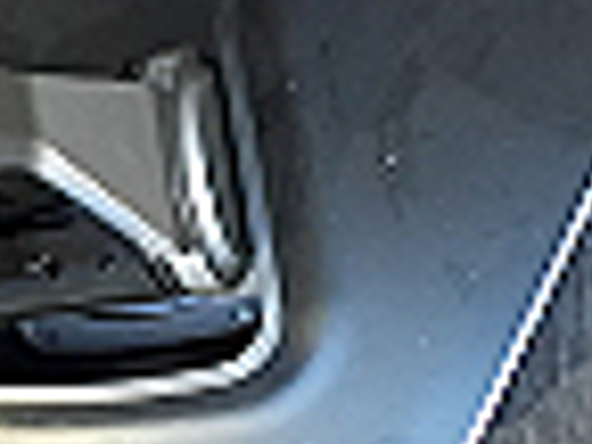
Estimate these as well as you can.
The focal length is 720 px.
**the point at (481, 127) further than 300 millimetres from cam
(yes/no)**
yes

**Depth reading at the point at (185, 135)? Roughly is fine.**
roughly 327 millimetres

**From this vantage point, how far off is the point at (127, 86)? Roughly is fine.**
roughly 295 millimetres

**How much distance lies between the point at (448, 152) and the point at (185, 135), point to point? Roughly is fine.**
roughly 142 millimetres

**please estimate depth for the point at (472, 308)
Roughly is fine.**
roughly 379 millimetres

